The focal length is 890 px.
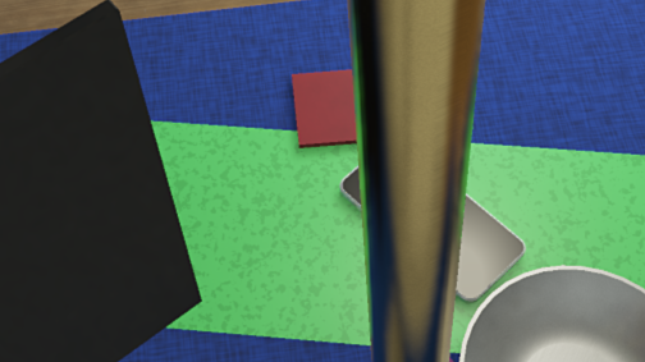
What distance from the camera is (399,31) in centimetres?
27.1

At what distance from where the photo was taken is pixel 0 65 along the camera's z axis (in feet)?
1.119

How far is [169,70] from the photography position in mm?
869

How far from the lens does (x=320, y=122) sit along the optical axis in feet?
2.739

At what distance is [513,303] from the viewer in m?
0.732

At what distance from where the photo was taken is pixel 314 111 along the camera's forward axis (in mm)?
840

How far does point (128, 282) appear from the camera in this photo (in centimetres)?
53.3

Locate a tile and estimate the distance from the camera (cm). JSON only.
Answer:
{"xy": [324, 109], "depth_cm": 84.2}
